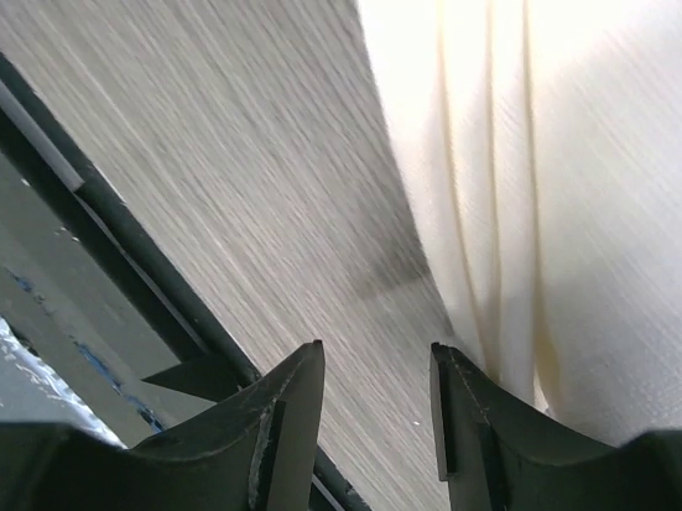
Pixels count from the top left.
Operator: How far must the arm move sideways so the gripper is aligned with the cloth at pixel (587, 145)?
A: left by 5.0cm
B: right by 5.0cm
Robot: B
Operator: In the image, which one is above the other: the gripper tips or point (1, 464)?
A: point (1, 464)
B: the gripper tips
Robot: B
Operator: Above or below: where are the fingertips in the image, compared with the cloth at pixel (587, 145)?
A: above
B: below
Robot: B
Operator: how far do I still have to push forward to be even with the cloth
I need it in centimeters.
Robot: 1.9cm.
